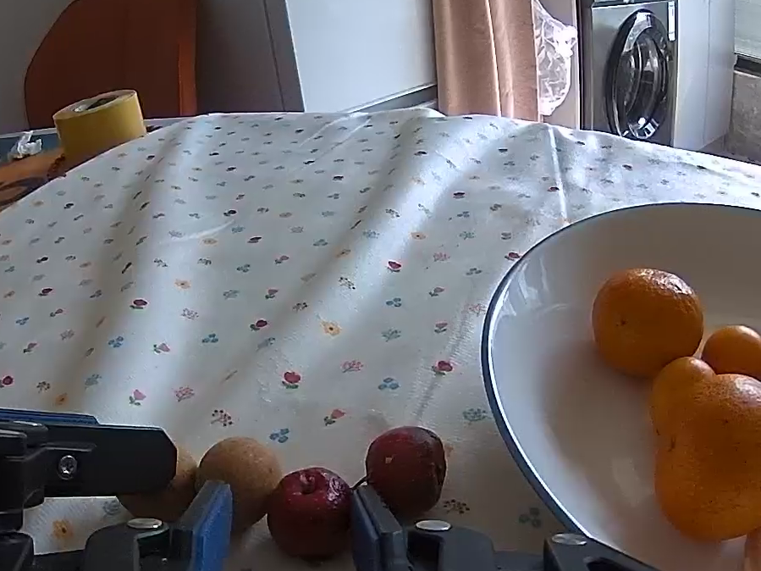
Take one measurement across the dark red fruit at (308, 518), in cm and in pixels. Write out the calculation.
True size ≈ 2.5 cm
Endpoints: (308, 468), (308, 558)
Size in the image = 558 - 468 = 90 px
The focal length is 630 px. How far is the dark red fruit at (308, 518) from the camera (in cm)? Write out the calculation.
Distance from the camera = focal length * true size / size in the image = 630 * 2.5 / 90 = 17.5 cm
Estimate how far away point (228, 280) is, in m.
0.306
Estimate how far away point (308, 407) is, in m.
0.222
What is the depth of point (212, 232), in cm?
35.0
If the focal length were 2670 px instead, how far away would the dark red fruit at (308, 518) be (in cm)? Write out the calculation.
Distance from the camera = focal length * true size / size in the image = 2670 * 2.5 / 90 = 74.2 cm
